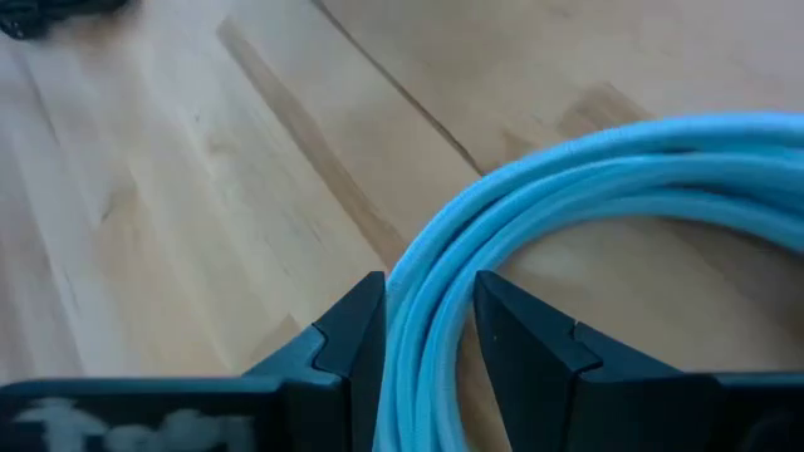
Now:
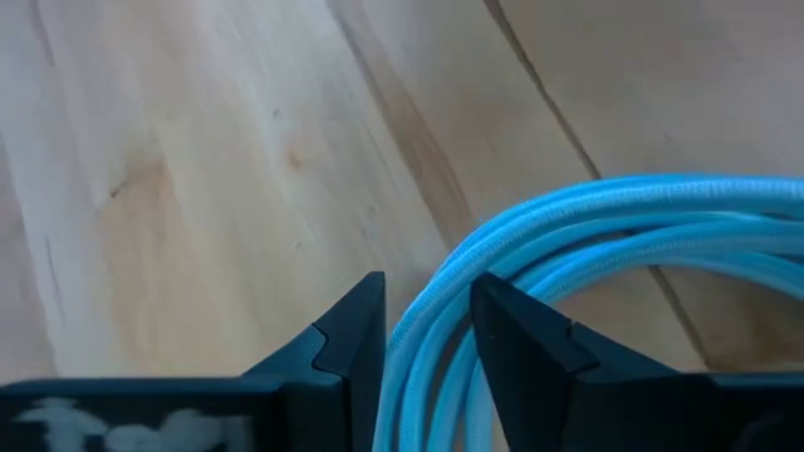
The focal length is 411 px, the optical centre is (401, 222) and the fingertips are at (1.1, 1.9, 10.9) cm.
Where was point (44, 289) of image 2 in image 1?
[67, 304]
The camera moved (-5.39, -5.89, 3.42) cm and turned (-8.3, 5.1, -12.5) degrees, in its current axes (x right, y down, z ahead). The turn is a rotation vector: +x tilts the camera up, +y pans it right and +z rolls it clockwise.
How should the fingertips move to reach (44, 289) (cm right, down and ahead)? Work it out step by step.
Same point in image 1: (67, 304)
Lens distortion: small
Corrected for the turn = (67, 304) rotated by (8.3, -5.1, 12.5) degrees = (-1, 165)
Parallax in y = 165 - 289 = -124 px
Pixels from centre = 165 - 222 = -57 px
Depth = (focal length * move down - pixels from centre * move ahead) / parallax = (411 * (-5.89) - (-57) * 3.42) / (-124) = (-2420.79 - (-194.94)) / (-124) = -2225.85 / (-124) = 18.0 cm
Right of the camera ~ -15.9 cm
Down from the camera ~ 3.0 cm
From the fingertips = (right, down, depth) - fingertips = (-15.9, 3.0, 18.0) - (1.1, 1.9, 10.9) = (-17.0, 1.1, 7.1) cm
Would closing now pinch that exact spot? no
